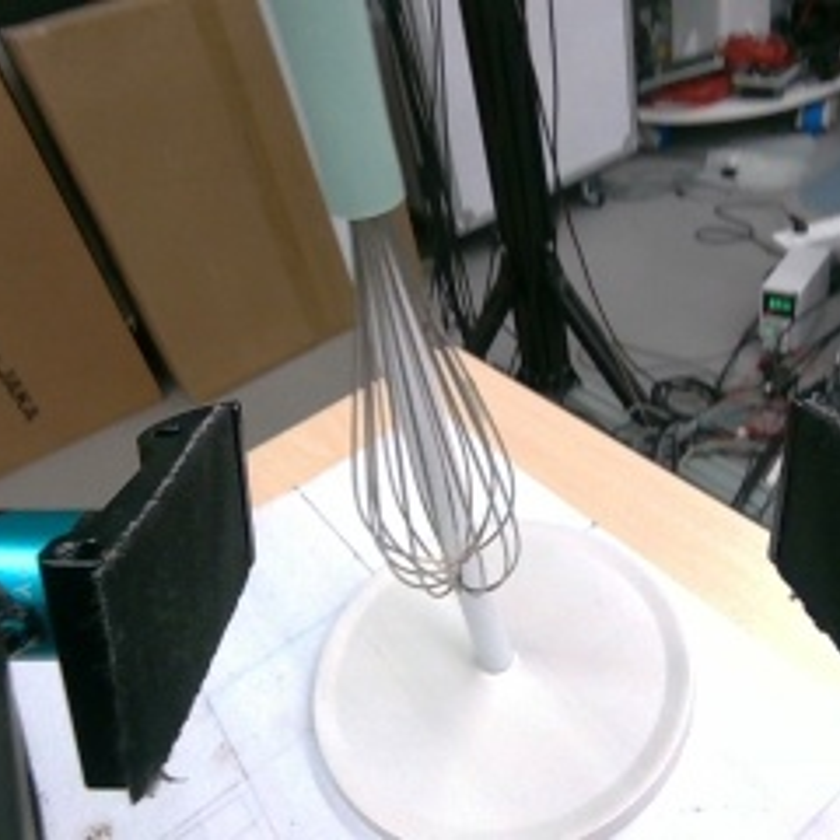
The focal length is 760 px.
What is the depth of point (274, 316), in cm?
199.7
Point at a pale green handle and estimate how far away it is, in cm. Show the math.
Position in the image: (344, 78)
Opposite edges: (307, 112), (378, 93)
Apparent size = √((378 − 307)² + (112 − 93)²) = 73 px
Actual size ≈ 1.9 cm
Distance = focal length × actual size ÷ apparent size = 760 × 1.9 ÷ 73 = 19.8 cm
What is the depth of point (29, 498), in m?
1.801
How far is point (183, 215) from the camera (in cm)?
176.2
